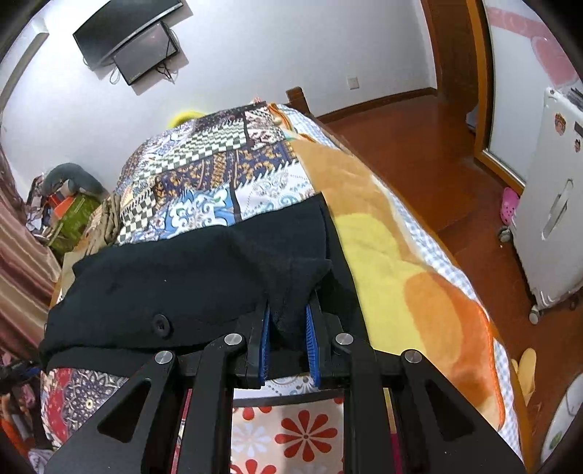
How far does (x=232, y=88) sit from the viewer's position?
1199mm

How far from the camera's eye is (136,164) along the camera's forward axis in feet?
1.998

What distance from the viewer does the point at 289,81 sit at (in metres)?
1.252

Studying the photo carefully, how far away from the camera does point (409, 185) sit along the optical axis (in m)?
0.907

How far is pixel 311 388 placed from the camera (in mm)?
127

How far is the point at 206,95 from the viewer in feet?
3.900

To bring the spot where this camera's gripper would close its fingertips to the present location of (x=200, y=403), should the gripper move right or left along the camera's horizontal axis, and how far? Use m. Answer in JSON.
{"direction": "left", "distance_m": 0.024}

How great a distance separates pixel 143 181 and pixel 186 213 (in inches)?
7.17

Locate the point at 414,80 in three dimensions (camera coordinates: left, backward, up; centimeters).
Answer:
(-111.1, -132.2, 140.0)

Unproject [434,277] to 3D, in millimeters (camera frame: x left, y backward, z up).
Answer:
(-135, -170, -32)

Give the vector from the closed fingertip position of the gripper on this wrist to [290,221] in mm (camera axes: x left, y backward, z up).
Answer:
(-4, -95, 58)

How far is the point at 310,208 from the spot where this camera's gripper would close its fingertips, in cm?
12.5

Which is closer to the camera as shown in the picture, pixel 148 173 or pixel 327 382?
pixel 327 382

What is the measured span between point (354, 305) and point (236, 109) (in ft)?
2.021

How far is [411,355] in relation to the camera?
63mm

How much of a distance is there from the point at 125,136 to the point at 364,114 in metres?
1.786

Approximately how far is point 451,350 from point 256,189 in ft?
0.909

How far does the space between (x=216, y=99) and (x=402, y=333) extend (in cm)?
158.2

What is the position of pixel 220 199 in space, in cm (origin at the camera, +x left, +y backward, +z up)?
(9.1, -30.5, 6.1)

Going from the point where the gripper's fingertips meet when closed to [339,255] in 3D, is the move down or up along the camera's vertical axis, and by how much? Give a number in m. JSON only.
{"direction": "up", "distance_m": 0.026}

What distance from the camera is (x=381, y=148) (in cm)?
113.5

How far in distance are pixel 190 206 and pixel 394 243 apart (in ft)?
0.936

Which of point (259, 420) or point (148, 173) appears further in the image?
point (148, 173)

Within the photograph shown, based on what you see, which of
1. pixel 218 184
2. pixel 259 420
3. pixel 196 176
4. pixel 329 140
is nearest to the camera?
pixel 259 420

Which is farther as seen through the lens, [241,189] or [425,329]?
[241,189]

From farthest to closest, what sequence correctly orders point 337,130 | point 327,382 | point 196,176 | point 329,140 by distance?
point 337,130 > point 329,140 > point 196,176 > point 327,382

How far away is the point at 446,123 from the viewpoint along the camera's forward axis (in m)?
1.086
